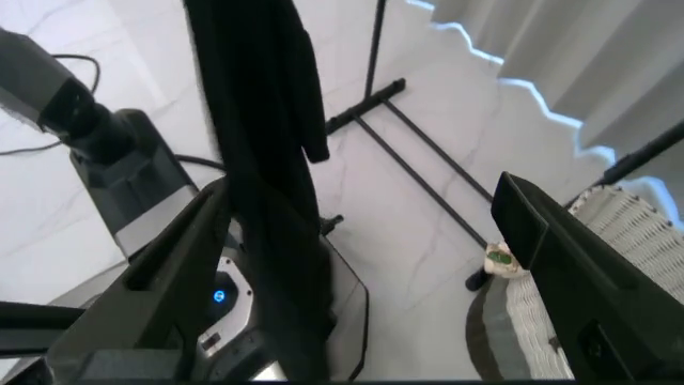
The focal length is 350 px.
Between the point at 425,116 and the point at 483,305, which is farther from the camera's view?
the point at 425,116

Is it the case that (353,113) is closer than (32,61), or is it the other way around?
(32,61)

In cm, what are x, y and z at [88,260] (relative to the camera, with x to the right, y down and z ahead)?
(-73.7, 19.8, 100.6)

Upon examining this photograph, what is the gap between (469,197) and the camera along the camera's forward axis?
1180 mm

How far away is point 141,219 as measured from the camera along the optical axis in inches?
21.85

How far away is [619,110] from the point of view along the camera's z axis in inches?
43.78

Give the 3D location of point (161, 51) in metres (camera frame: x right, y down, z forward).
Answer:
(-0.721, -0.573, 1.396)

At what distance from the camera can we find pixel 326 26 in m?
1.53

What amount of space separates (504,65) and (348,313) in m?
1.17

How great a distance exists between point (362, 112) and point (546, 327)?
937 millimetres

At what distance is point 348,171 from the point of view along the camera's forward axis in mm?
1208

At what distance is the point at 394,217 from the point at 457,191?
9.63 inches

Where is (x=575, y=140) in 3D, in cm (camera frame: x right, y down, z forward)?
(88.6, -19.7, 128.8)

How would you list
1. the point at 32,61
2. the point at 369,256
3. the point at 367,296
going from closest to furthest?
the point at 32,61, the point at 367,296, the point at 369,256

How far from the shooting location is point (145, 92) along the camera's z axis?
1.30 metres

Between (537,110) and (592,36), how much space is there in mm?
310

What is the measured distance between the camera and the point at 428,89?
1391mm

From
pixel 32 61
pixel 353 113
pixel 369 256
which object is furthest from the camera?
pixel 353 113

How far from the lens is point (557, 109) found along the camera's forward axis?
1309 mm

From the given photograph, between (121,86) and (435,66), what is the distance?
1.24 meters

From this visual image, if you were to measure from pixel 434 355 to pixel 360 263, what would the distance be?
0.33 m

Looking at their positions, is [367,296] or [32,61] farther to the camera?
[367,296]

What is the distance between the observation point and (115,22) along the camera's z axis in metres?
1.45
